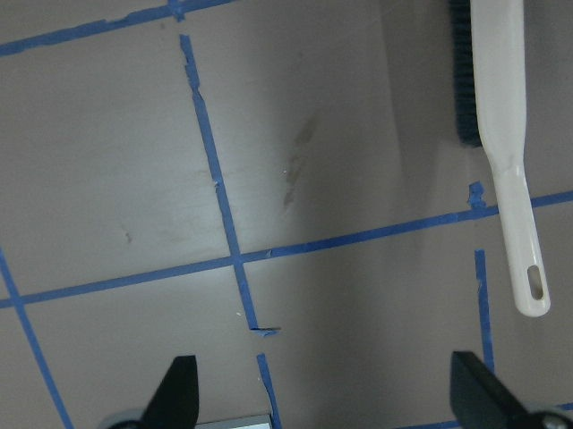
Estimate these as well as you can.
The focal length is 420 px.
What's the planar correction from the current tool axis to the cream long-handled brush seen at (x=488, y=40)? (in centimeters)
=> Move the gripper 13.5 cm to the right and 17.1 cm up.
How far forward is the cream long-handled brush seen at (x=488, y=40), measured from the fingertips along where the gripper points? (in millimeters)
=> The cream long-handled brush seen at (x=488, y=40): 170 mm.
